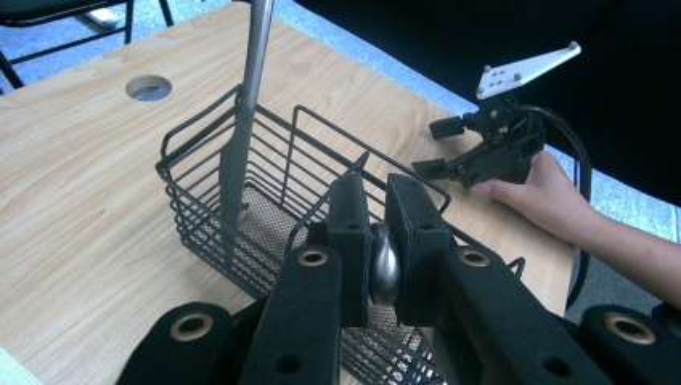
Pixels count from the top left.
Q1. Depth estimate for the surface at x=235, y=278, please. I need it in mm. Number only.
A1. 295

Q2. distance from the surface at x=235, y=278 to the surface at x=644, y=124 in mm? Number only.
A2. 1318

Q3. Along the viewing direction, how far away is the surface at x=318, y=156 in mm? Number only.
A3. 403

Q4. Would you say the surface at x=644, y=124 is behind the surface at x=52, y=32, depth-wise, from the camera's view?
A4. No

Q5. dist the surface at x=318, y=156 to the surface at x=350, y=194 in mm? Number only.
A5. 310

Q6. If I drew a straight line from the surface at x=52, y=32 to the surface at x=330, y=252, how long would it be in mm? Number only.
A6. 1773

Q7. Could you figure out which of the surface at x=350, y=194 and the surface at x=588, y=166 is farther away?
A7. surface at x=588, y=166

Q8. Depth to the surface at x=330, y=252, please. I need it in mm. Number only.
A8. 75

